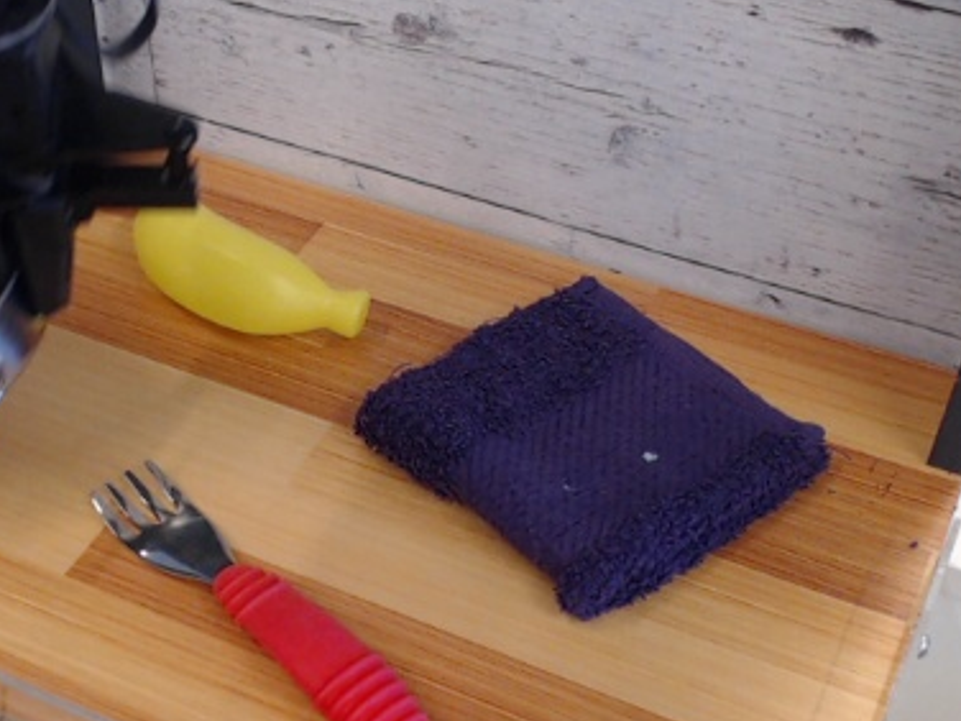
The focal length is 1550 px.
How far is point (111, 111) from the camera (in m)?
0.417
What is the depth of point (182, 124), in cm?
41.6
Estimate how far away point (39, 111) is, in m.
0.396
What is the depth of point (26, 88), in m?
0.387
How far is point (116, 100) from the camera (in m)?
0.419
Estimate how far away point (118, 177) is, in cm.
42.8
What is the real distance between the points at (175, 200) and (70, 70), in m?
0.045
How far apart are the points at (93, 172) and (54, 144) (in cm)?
2.1
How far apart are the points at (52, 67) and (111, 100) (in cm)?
1.8
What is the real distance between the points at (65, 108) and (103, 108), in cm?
1.0
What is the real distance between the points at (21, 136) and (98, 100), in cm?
2.8
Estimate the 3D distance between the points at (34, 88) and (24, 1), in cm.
2.3
